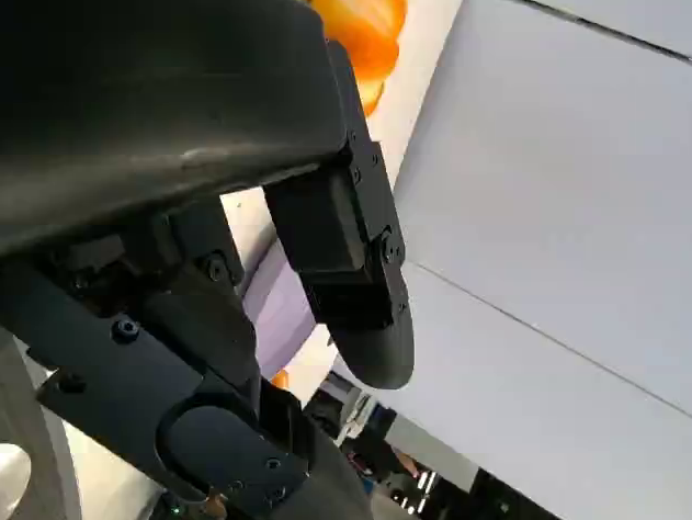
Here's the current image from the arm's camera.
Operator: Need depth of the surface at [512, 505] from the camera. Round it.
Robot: About 409 cm.
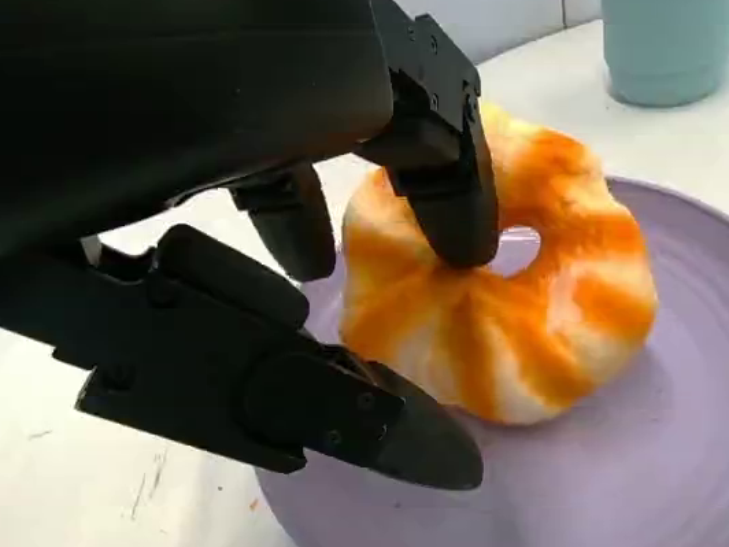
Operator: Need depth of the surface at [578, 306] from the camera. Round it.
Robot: About 16 cm.
